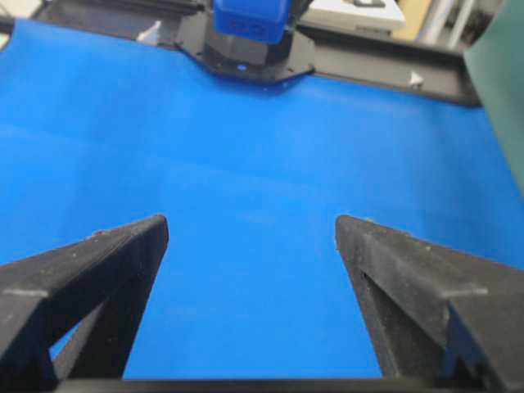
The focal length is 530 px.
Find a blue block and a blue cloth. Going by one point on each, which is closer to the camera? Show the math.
Blue block: at (259, 20), depth ≈ 29.4 cm
Blue cloth: at (120, 134), depth ≈ 58.4 cm
Comparison: 29.4 < 58.4
Closer: blue block
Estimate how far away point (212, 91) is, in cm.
68.7
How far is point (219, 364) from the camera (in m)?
0.410
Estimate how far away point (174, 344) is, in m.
0.413
